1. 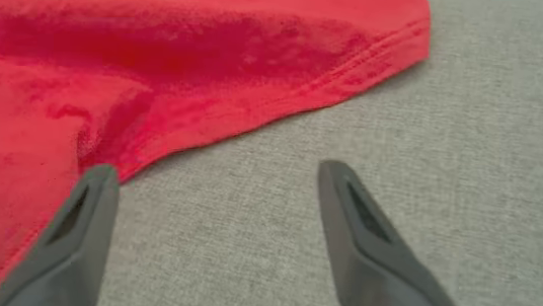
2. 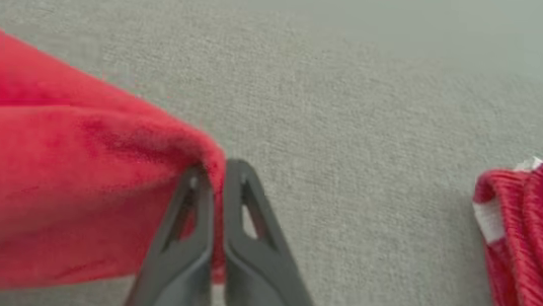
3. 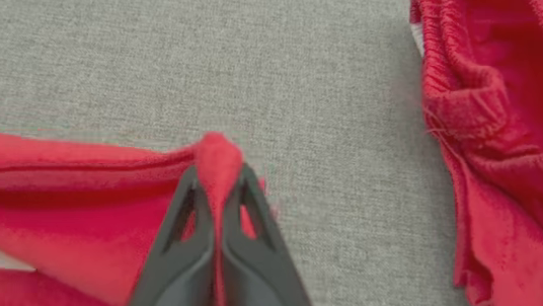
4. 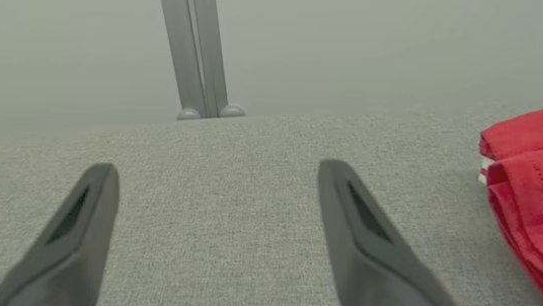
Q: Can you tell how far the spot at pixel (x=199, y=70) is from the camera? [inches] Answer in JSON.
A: {"estimate_in": 29.2}
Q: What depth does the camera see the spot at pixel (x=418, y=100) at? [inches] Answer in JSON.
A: {"estimate_in": 29.7}
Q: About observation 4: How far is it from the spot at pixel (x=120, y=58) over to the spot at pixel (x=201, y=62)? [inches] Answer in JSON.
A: {"estimate_in": 4.9}
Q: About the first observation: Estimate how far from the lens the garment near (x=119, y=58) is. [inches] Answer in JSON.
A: {"estimate_in": 8.9}
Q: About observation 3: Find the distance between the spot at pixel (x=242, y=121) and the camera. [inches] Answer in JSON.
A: {"estimate_in": 8.1}
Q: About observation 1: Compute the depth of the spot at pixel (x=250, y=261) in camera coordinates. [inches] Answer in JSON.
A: {"estimate_in": 7.2}
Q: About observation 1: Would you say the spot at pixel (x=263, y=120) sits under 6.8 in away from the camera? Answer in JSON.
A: {"estimate": false}
